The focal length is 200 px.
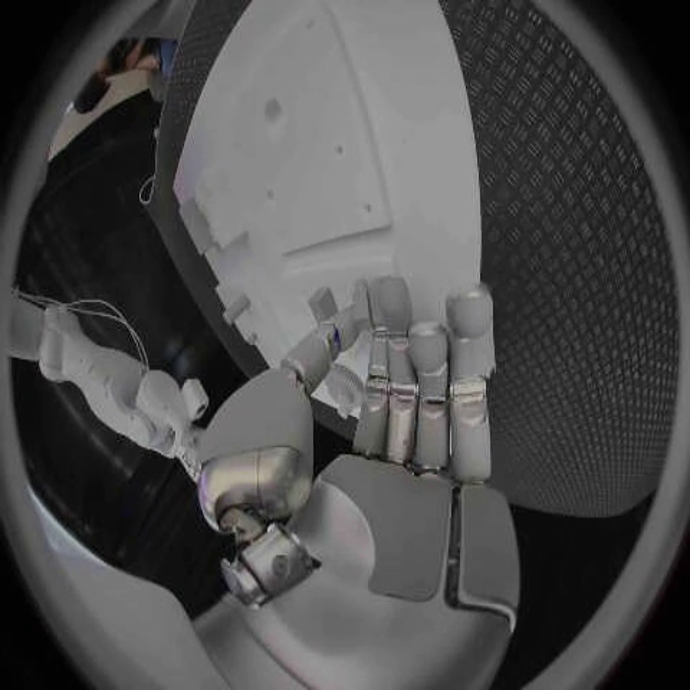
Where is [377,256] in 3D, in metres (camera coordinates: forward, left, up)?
(0.119, -0.019, 0.045)

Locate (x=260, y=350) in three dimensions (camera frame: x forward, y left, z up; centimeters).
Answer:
(37.0, 17.7, -0.8)

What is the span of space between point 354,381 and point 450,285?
14.1 cm

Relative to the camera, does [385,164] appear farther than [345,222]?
No

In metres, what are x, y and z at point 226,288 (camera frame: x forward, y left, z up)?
(0.259, 0.187, 0.070)

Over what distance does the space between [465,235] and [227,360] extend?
1.512 meters

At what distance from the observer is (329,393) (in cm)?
24.9

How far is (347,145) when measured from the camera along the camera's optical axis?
0.272 ft

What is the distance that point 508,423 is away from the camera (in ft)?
0.470

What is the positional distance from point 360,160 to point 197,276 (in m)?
0.472

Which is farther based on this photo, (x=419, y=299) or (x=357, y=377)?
(x=357, y=377)

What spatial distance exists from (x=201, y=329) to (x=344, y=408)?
123.0 cm

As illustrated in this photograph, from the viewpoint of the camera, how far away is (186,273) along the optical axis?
0.422m

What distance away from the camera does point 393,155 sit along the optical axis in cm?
8.2

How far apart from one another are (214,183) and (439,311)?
0.744ft

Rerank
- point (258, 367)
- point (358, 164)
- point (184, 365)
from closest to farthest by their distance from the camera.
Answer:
point (358, 164)
point (258, 367)
point (184, 365)

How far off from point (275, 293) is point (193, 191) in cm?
15.4

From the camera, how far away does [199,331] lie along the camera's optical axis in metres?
1.031

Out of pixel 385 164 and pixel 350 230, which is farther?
pixel 350 230

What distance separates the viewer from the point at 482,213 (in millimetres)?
80

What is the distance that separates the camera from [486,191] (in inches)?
2.85

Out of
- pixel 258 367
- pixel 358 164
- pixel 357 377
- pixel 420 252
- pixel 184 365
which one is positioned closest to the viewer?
pixel 358 164

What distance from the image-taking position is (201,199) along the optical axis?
6.37 inches
